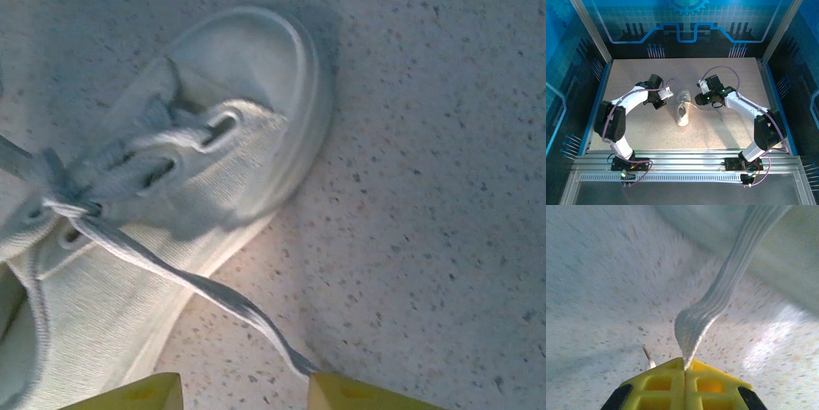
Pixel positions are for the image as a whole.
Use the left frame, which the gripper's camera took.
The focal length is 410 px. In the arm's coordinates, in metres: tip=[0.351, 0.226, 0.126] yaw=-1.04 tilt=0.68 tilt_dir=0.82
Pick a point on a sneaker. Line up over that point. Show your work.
Sneaker: at (206, 183)
Going straight down, the gripper lands at: (293, 355)
Gap right in the image ~ -0.029 m
Gap up in the image ~ 0.071 m
Image right, in the arm's axes = (cos(yaw), sin(yaw)) = (cos(-1.04), sin(-1.04)) = (0.506, -0.862)
Image up, in the arm's axes = (-sin(yaw), cos(yaw)) = (0.862, 0.506)
Move = gap right * image right + gap up * image up = -0.029 * (0.506, -0.862) + 0.071 * (0.862, 0.506) = (0.047, 0.061) m
Target = tip + move = (0.351, 0.226) + (0.047, 0.061) = (0.398, 0.287) m
Length of the move = sqrt(0.047**2 + 0.061**2) = 0.077 m
Lined up before the move (within 0.02 m)? 0.077 >= 0.02, so no
